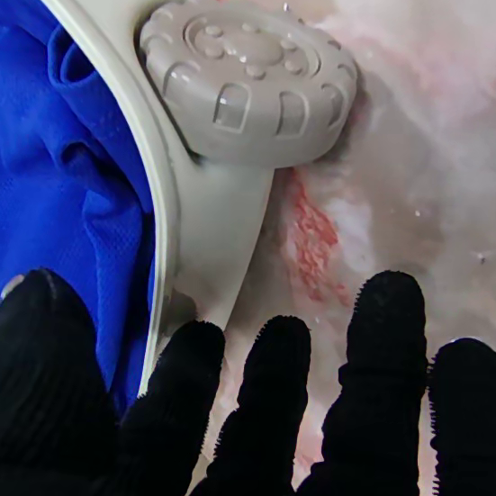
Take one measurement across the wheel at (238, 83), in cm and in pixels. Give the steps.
Actual span: about 5.4 cm
Edge pixels: (146, 72), (354, 97)
Apparent span = sqrt((354 - 146)^2 + (97 - 72)^2) = 209 px
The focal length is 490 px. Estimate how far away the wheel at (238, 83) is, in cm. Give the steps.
Depth = focal length * actual span / apparent span = 490 * 5.4 / 209 = 12.7 cm
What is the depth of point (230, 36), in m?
0.123
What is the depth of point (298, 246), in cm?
19.0
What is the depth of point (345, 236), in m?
0.169
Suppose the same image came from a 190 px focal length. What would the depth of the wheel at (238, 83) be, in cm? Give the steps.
Depth = focal length * actual span / apparent span = 190 * 5.4 / 209 = 4.9 cm
